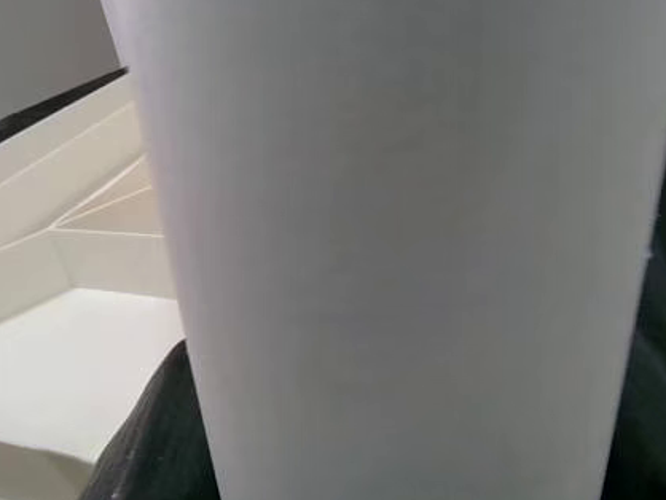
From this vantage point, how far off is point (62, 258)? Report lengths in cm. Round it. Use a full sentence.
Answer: The distance from the camera to point (62, 258) is 35 centimetres.
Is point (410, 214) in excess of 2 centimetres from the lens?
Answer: yes
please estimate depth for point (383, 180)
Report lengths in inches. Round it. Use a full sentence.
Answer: The range from the camera to point (383, 180) is 2 inches.
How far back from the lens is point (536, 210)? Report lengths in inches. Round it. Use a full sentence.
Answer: Relative to the camera, point (536, 210) sits at a depth of 2 inches.
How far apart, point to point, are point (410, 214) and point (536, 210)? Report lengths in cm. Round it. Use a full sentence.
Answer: Point (410, 214) and point (536, 210) are 1 centimetre apart.
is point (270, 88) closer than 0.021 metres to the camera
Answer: no
